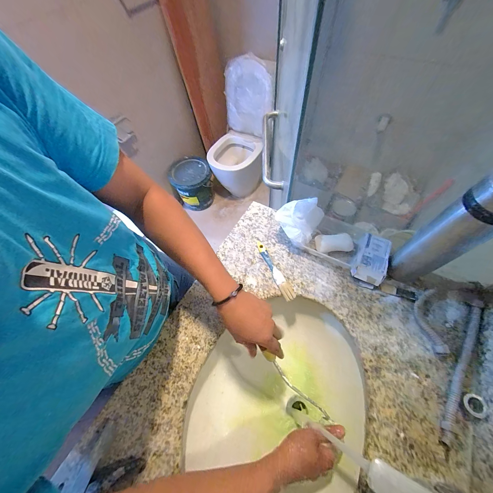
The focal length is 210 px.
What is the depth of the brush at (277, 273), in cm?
53.4
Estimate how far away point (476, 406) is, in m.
0.356
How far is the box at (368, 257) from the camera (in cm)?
51.3
